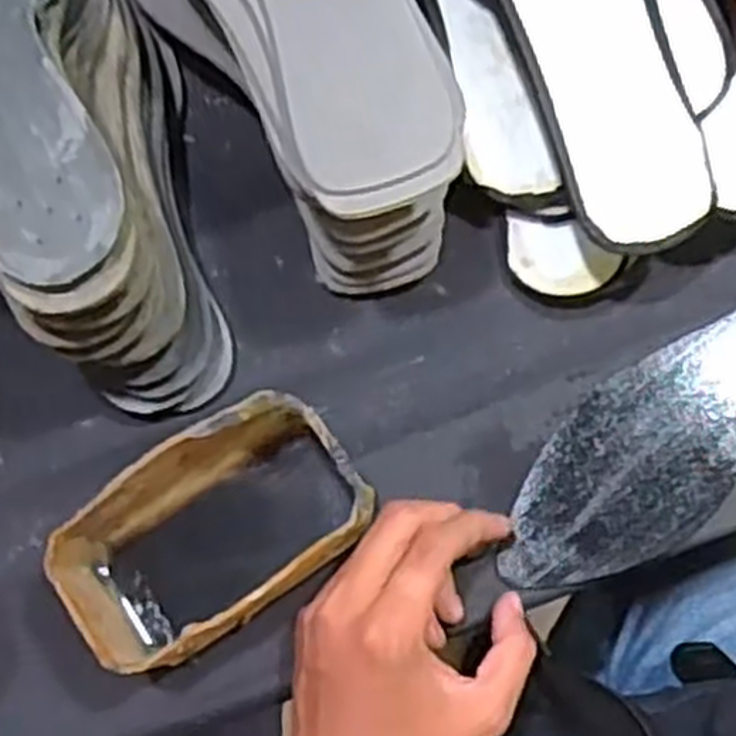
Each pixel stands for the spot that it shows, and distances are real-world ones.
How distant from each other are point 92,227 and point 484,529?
0.195 metres

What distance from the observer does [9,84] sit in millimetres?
417

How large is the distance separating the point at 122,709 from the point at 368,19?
314 millimetres

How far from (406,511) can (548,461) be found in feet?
0.260

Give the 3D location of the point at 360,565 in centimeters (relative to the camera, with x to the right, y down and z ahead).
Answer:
(-0.2, 8.3, 43.7)

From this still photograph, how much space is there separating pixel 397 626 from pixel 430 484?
0.284 ft

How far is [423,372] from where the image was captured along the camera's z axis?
509 mm

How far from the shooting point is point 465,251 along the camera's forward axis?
19.92 inches

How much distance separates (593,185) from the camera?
0.449 m

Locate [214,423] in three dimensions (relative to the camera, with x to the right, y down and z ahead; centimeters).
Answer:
(-6.1, 2.4, 43.7)

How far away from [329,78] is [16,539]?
25.8cm

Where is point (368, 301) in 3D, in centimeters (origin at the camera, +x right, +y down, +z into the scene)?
(0.1, -3.0, 50.8)

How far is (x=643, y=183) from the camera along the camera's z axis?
0.448 m

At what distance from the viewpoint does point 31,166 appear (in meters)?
0.404

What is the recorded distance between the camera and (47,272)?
39.2 centimetres

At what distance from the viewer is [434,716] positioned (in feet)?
1.412

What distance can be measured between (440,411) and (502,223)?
9.4 cm

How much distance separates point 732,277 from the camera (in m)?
0.499
